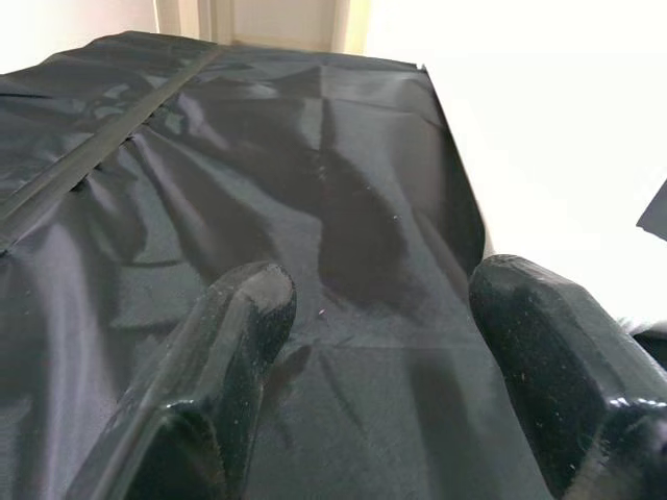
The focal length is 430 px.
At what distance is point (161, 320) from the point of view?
0.139m

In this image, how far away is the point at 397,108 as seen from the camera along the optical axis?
35.4cm

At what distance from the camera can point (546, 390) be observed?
0.069m

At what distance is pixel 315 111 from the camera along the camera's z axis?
0.333 metres

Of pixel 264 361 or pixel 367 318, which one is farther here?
pixel 367 318

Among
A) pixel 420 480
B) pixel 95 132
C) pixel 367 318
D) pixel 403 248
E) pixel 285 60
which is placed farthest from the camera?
pixel 285 60

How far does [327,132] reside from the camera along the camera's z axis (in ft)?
0.982

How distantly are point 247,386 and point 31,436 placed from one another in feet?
0.250

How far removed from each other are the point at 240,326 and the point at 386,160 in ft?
0.712

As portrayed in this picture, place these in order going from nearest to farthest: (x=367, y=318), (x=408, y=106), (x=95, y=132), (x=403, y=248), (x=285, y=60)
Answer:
1. (x=367, y=318)
2. (x=403, y=248)
3. (x=95, y=132)
4. (x=408, y=106)
5. (x=285, y=60)

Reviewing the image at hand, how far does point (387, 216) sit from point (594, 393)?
0.161 meters

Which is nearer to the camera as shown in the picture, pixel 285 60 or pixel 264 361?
pixel 264 361

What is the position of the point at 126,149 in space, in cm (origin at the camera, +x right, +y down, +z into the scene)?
(-12.5, -5.8, 24.4)

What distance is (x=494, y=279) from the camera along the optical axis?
3.53 inches

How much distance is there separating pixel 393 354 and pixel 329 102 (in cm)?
27.1

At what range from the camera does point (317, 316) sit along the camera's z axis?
0.151 metres

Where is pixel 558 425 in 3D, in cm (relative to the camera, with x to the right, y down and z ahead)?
(3.4, 2.8, 6.6)

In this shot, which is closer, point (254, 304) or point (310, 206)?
point (254, 304)

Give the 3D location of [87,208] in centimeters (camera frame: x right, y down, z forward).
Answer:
(-11.4, -1.8, 18.8)

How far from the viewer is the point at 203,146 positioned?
0.258 meters

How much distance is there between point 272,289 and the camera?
0.291ft

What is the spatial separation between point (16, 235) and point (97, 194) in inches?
1.65

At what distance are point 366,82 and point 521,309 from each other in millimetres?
390
